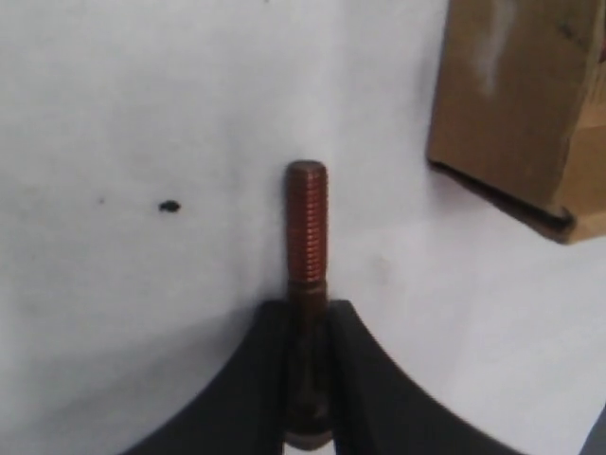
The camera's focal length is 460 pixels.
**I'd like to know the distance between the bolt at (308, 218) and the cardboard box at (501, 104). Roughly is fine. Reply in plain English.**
Roughly 46 mm in a straight line.

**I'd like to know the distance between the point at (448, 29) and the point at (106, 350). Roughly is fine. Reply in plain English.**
Roughly 102 mm in a straight line.

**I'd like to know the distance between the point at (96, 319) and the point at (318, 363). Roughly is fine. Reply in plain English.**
Roughly 51 mm in a straight line.

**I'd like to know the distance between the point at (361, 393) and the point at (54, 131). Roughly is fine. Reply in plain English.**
Roughly 68 mm in a straight line.

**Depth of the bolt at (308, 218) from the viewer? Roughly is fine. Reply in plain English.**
About 103 mm.

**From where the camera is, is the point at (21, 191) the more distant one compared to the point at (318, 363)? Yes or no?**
no

